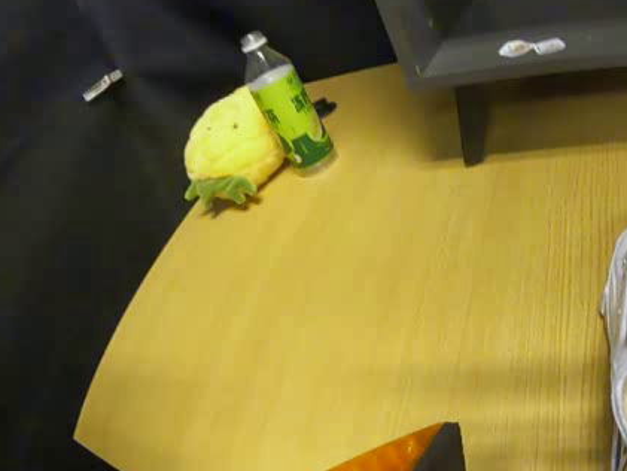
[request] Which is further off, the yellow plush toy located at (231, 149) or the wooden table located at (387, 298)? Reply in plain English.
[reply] Seen from the camera, of the yellow plush toy located at (231, 149) and the wooden table located at (387, 298) the further one is the yellow plush toy.
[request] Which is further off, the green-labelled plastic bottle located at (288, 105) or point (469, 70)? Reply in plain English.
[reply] Seen from the camera, of the green-labelled plastic bottle located at (288, 105) and point (469, 70) the further one is the green-labelled plastic bottle located at (288, 105).
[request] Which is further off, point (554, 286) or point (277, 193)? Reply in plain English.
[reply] Seen from the camera, of point (554, 286) and point (277, 193) the further one is point (277, 193).
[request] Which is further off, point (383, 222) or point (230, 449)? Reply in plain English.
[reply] Seen from the camera, of point (383, 222) and point (230, 449) the further one is point (383, 222).
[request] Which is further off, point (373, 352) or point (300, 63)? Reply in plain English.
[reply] Seen from the camera, of point (373, 352) and point (300, 63) the further one is point (300, 63).
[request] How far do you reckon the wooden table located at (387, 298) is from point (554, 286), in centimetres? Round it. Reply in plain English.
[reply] The distance of the wooden table located at (387, 298) from point (554, 286) is about 15 cm.
